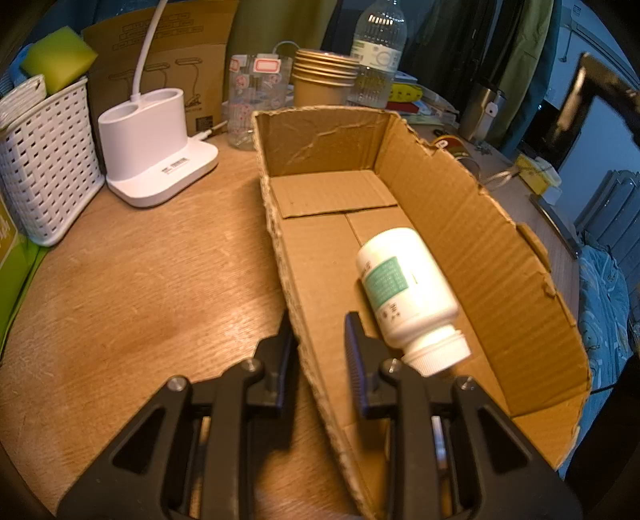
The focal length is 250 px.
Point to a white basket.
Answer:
[44,160]

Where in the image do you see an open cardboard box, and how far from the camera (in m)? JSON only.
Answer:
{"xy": [480, 240], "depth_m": 0.132}

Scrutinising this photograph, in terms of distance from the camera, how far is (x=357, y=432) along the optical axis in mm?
97

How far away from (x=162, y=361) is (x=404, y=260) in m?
0.134

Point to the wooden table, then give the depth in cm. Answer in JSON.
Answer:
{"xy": [140, 280], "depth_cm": 12.5}

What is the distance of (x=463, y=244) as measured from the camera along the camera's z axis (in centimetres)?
14.6

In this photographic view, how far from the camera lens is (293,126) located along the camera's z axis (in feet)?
0.579

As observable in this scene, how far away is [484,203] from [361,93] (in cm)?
21.8

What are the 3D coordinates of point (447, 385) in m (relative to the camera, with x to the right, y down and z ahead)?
(0.045, 0.044, 0.068)

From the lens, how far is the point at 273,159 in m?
0.193

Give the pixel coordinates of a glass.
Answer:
(256, 100)

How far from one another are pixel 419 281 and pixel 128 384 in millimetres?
157

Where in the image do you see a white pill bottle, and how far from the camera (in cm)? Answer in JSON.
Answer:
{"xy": [408, 288], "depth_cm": 10.6}

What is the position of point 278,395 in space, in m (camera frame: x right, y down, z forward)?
(-0.012, 0.043, 0.068)

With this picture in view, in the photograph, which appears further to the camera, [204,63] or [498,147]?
[498,147]

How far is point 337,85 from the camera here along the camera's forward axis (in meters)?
0.211

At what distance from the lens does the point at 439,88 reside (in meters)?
0.858

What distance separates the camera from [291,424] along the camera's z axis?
9.8 centimetres

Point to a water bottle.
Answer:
(380, 52)

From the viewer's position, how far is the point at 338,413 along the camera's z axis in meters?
0.103

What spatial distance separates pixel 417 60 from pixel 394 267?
1.135 metres

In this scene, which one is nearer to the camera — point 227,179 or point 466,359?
point 466,359

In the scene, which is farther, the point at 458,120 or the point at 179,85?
the point at 458,120
